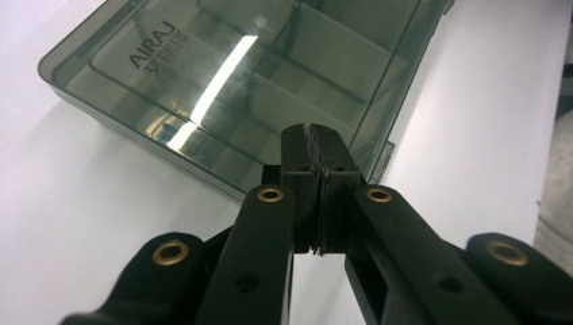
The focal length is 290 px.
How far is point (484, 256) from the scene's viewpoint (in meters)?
0.06

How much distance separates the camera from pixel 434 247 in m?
0.06

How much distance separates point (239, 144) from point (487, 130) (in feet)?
0.56

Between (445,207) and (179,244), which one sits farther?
(445,207)

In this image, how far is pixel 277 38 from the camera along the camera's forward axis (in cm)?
17.0

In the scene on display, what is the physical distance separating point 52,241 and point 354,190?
13.9 centimetres

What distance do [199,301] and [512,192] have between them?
21.0 centimetres

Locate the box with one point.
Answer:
[203,75]

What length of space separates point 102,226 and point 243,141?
0.265ft

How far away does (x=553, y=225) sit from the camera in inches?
8.89

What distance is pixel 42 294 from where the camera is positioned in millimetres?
126

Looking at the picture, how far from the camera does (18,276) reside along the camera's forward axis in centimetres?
12.6

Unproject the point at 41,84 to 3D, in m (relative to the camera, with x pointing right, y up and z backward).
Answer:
(-0.129, 0.041, -0.154)

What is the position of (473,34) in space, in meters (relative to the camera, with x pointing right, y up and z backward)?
(0.150, 0.101, -0.231)

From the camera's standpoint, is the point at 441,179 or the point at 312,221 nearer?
the point at 312,221

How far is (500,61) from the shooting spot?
0.23 m

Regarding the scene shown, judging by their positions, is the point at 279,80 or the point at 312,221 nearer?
the point at 312,221

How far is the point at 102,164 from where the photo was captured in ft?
0.48
